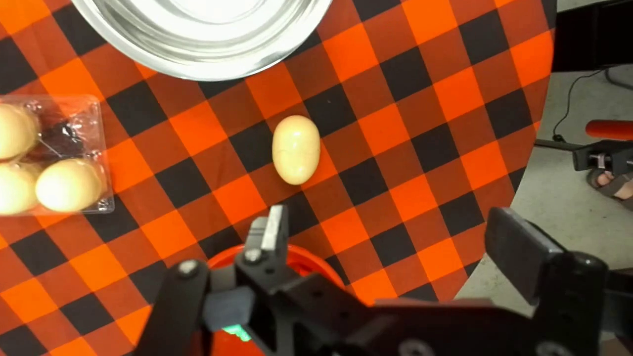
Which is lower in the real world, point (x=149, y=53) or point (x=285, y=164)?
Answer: point (x=285, y=164)
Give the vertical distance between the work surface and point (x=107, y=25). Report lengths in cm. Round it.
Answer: 8
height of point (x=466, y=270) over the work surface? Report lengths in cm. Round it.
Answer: 0
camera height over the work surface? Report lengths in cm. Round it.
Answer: 36
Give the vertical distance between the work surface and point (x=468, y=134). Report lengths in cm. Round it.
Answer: 0
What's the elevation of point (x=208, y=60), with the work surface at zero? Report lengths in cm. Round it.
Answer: 6
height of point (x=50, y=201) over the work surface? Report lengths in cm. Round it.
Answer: 6
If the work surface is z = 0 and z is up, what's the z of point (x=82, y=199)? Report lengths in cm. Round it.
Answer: 5
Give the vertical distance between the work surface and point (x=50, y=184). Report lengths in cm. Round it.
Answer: 6
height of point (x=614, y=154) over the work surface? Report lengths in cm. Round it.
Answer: 6
